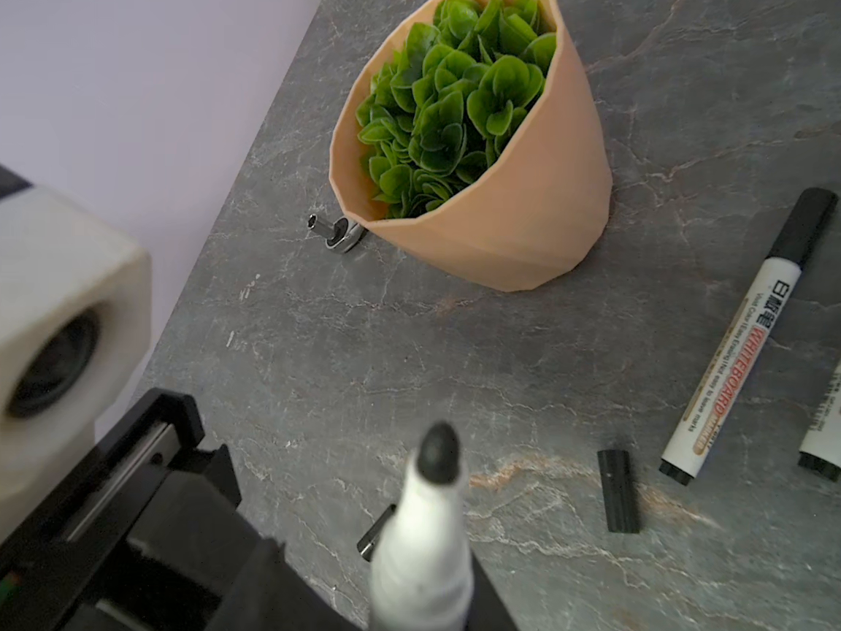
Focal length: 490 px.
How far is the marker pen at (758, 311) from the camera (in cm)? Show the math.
True size ≈ 13.8 cm
Endpoints: (672, 478), (822, 189)
Size in the image = √((822 - 672)² + (478 - 189)²) = 326 px
Distance from the camera = focal length · true size / size in the image = 490 · 13.8 / 326 = 20.7 cm
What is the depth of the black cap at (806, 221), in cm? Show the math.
True size ≈ 3.4 cm
Endpoints: (786, 259), (824, 189)
Size in the image = √((824 - 786)² + (259 - 189)²) = 80 px
Distance from the camera = focal length · true size / size in the image = 490 · 3.4 / 80 = 20.8 cm
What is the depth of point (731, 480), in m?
0.213
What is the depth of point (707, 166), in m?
0.265
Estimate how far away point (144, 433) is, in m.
0.144
